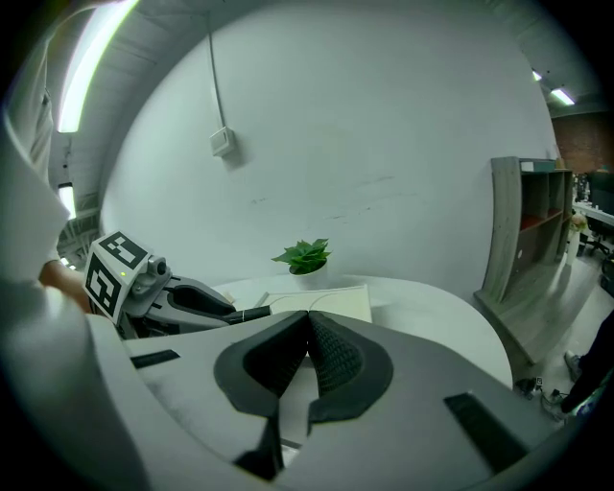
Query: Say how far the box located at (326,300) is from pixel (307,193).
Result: 0.356 m.
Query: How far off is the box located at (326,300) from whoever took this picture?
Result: 0.270 m.
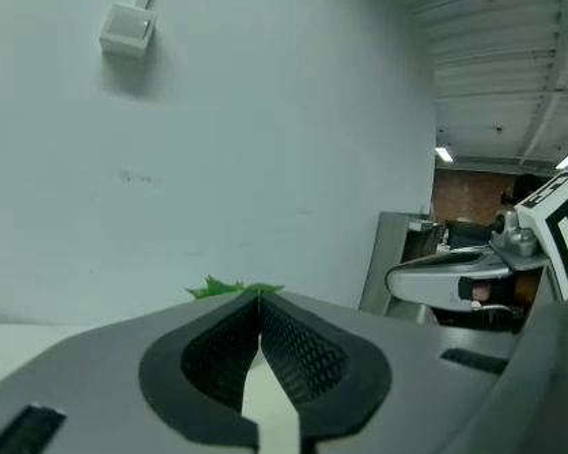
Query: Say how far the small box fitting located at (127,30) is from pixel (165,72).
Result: 0.110 m.
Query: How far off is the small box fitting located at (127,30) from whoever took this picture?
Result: 0.189 m.
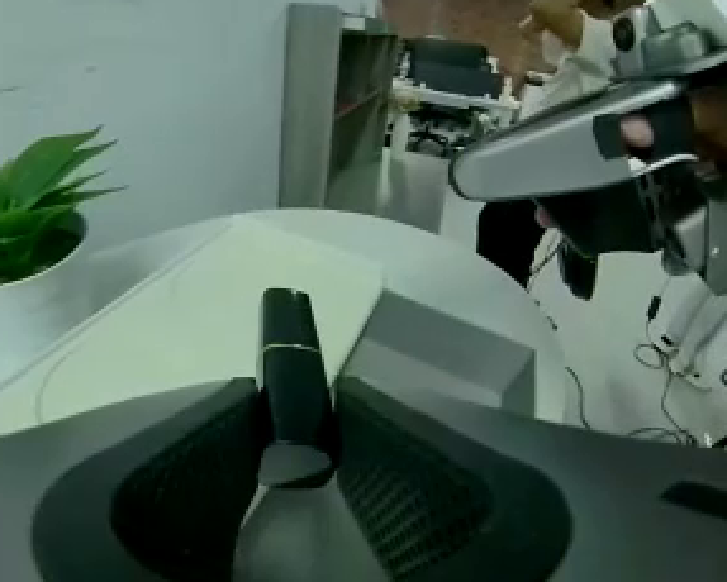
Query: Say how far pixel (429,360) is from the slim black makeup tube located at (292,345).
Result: 0.214 m.
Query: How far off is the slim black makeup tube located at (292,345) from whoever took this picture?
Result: 0.131 m.
